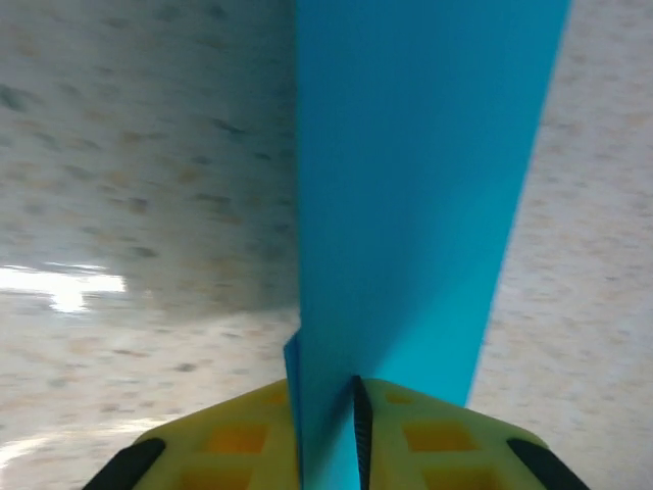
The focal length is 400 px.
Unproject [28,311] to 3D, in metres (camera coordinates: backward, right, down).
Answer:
(-0.091, -0.069, 0.014)

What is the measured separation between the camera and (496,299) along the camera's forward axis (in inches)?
5.51

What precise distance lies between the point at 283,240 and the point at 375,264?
0.025m

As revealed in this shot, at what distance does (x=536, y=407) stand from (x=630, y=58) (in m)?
0.144

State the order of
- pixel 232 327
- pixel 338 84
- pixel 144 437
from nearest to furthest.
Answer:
pixel 144 437
pixel 338 84
pixel 232 327

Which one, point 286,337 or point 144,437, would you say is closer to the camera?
point 144,437

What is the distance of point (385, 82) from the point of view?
0.293 feet

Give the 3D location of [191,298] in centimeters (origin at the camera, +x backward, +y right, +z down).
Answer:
(-10.3, -3.5, 1.3)

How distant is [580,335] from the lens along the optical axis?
16.7 centimetres

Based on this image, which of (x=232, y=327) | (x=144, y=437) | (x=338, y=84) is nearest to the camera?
(x=144, y=437)

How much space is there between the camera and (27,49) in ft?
0.233

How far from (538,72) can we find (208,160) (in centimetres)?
8.7

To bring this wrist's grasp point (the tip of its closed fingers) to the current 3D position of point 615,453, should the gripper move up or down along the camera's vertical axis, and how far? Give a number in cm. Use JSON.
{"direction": "down", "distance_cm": 8.6}

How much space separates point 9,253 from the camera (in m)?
0.085

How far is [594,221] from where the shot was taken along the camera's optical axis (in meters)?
0.138

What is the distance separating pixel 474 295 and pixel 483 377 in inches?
1.82

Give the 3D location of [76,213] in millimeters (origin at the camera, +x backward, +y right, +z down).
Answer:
(-85, -54, -8)

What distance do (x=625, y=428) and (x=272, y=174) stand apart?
24.9 centimetres

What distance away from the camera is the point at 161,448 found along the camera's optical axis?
0.199 feet

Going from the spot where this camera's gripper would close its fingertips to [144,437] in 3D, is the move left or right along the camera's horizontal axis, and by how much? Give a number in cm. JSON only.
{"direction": "left", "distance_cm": 3.1}

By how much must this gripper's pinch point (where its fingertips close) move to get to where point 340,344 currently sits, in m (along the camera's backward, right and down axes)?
(-0.009, 0.002, -0.010)

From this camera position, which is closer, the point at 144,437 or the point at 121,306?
the point at 144,437

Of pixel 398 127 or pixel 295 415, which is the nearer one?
pixel 295 415

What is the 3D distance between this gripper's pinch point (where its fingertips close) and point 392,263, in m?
0.038

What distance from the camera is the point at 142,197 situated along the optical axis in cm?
8.8

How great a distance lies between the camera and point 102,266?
0.092 metres
